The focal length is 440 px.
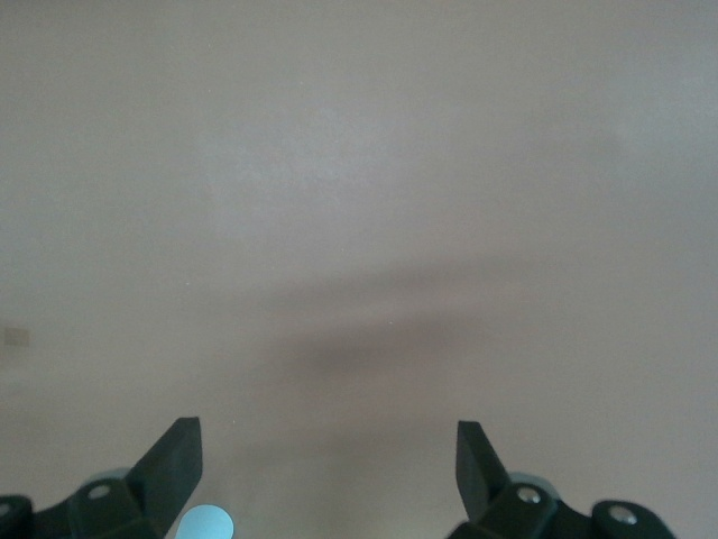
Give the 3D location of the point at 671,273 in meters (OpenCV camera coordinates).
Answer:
(0.436, 0.003, 0.606)

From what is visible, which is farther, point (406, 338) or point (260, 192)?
point (406, 338)

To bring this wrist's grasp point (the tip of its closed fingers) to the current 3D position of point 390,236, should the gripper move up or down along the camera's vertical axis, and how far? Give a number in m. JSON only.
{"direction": "up", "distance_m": 0.106}

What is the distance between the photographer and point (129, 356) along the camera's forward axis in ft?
1.890

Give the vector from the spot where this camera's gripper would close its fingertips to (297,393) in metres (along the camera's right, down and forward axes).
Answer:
(-0.077, 0.108, 0.433)

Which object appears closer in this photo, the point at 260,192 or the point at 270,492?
the point at 260,192

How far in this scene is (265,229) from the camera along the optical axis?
56.5 cm

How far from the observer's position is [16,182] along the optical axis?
1.768ft

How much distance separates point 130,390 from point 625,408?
0.700 metres

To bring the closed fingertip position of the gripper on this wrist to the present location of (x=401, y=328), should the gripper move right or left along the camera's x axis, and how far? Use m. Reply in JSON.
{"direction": "right", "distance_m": 0.064}

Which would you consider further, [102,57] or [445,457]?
[445,457]

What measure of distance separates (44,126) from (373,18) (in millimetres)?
430

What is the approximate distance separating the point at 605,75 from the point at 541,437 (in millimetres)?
505

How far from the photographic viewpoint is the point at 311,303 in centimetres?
58.1

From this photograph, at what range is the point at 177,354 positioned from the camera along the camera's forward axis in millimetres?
579

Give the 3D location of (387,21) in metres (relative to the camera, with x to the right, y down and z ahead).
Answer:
(0.032, -0.313, 0.541)

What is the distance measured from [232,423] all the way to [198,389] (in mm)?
68

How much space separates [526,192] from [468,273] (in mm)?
133

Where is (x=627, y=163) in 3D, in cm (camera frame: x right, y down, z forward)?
(35.9, -14.6, 58.2)

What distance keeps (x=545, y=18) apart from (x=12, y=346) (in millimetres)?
813

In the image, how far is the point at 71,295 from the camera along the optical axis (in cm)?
56.1

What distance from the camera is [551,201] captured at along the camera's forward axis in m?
0.583

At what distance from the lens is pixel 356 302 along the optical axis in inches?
23.02

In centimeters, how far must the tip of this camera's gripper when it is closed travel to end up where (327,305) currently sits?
42.1

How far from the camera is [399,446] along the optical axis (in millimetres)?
615
